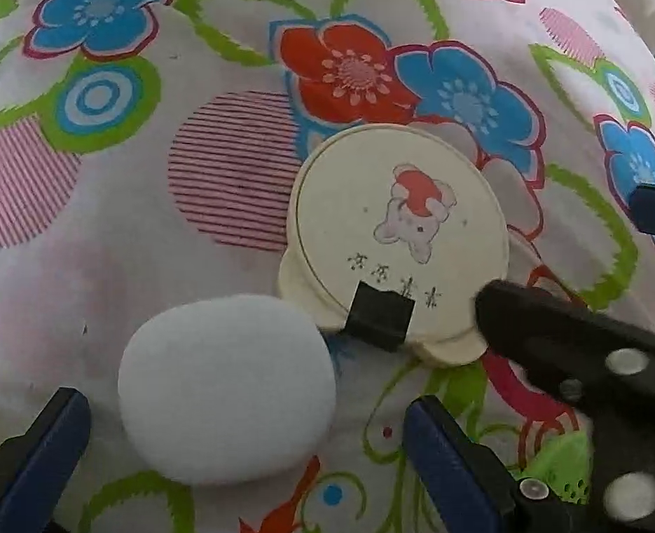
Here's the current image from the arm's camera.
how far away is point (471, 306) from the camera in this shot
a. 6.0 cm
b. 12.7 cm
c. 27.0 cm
b
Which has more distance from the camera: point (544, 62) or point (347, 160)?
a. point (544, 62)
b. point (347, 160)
a
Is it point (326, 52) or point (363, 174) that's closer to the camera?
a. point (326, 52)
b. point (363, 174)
b
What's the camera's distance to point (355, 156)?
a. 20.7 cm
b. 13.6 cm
b
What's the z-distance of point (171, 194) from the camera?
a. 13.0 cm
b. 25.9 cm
a
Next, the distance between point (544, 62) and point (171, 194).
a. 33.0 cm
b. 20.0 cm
b
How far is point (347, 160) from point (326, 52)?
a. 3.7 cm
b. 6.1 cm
b
